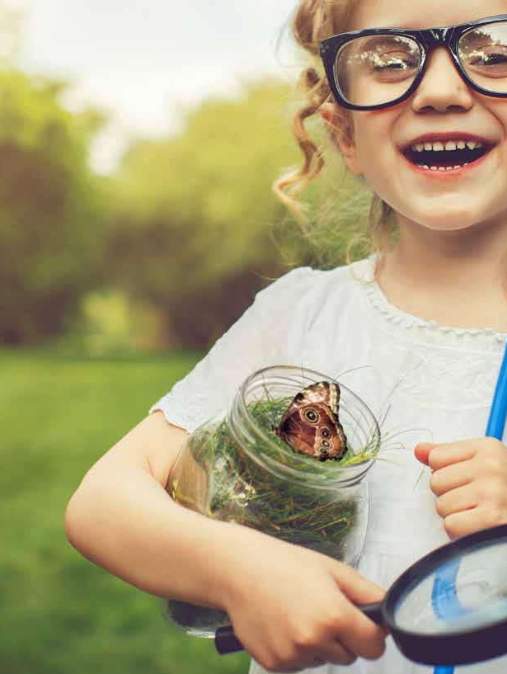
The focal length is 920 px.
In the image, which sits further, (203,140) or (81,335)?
(81,335)

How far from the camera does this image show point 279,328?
1.47m

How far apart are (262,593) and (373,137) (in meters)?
0.65

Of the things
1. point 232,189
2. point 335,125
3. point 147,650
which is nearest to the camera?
point 335,125

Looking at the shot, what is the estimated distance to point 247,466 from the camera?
1055 mm

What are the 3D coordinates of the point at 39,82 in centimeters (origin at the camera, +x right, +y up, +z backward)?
(-463, 548, -1966)

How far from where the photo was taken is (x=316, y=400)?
1.05m

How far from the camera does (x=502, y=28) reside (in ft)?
3.89

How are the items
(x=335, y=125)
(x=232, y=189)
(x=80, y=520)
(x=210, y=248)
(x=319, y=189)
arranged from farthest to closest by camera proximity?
(x=210, y=248), (x=232, y=189), (x=319, y=189), (x=335, y=125), (x=80, y=520)

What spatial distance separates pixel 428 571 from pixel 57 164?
20389 millimetres

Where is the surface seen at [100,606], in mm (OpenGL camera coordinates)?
(-726, -1275, -4418)

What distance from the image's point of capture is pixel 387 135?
50.2 inches

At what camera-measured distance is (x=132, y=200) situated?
21.8 metres

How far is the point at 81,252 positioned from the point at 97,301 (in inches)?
202

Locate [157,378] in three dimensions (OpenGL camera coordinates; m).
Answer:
(-1.34, -0.57, -12.80)

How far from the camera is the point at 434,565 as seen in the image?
963 mm

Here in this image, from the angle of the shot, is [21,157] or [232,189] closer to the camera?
[232,189]

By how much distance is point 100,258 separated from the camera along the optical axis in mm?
22290

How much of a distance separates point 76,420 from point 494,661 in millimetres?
8400

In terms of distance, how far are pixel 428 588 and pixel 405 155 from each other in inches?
23.8

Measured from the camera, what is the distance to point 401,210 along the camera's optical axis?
1288 millimetres

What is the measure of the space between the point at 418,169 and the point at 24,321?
833 inches

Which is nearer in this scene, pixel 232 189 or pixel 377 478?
pixel 377 478
